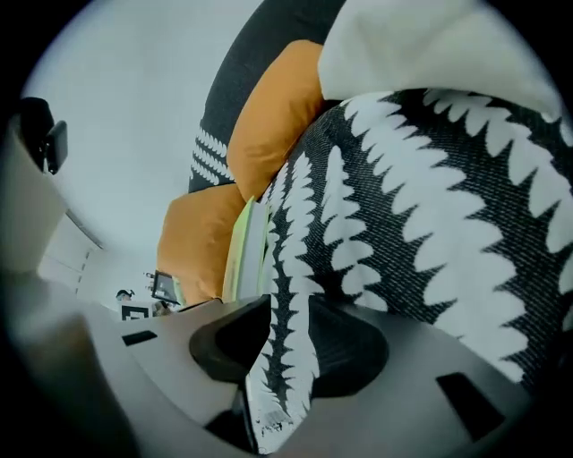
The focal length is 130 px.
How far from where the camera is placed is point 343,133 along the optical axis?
0.377 feet

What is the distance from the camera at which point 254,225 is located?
0.19 meters

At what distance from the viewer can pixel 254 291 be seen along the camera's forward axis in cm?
16.8

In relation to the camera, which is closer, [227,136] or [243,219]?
[243,219]

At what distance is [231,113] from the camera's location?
11.39 inches

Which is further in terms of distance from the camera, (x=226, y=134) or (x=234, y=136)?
(x=226, y=134)

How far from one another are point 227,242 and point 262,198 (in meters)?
0.19

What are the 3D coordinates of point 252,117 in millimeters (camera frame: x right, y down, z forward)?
(-77, -236, 230)

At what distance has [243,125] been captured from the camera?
0.823 ft

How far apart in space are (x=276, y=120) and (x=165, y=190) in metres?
0.73

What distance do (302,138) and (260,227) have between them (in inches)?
7.22

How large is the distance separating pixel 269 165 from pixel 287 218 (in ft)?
0.57

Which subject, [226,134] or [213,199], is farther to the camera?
[213,199]

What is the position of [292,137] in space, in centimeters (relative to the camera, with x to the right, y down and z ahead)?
(0.6, -18.0, 23.2)

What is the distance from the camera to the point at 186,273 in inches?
15.05

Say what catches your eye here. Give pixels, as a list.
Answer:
- patterned seat cover [431,224]
- book [239,250]

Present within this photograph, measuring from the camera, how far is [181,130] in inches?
13.89

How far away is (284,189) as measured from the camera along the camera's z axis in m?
0.22
